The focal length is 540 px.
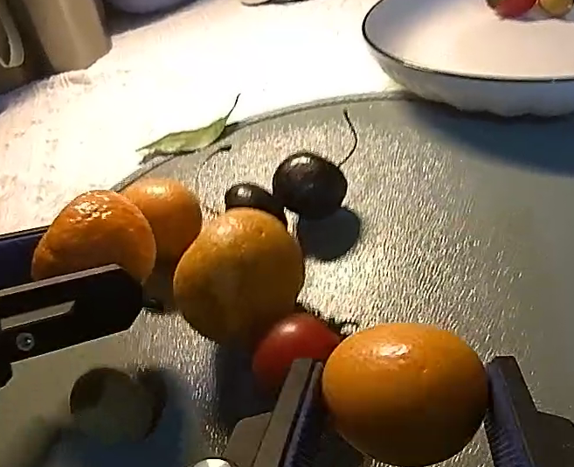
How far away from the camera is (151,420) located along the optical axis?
163mm

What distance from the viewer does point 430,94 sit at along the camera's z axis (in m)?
0.23

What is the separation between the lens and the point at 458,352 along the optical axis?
10.4 centimetres

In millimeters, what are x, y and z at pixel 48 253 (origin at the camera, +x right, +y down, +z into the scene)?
(-72, 6, 150)

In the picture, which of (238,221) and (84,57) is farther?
(84,57)

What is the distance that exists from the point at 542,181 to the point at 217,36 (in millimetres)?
296

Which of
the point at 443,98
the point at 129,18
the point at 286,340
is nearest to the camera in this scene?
the point at 286,340

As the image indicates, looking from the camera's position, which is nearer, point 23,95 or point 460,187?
point 460,187

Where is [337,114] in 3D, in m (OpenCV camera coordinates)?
(0.025, -0.061, 0.269)

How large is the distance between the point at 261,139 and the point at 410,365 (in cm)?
18.9

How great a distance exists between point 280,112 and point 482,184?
0.409 ft

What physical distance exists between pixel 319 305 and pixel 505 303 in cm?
6.3

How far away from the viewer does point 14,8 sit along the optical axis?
0.40m

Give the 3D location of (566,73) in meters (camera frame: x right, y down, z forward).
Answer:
(0.137, -0.082, 0.235)

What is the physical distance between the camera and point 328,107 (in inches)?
10.89

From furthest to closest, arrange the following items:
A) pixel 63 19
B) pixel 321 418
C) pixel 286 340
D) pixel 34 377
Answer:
pixel 63 19 → pixel 34 377 → pixel 286 340 → pixel 321 418

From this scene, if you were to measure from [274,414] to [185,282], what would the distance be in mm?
72

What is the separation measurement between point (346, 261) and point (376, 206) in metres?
0.03

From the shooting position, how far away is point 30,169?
0.34 m

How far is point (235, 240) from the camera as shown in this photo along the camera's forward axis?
0.16m

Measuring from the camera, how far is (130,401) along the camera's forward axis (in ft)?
0.52

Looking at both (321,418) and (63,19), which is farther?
(63,19)

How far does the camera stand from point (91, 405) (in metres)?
0.16
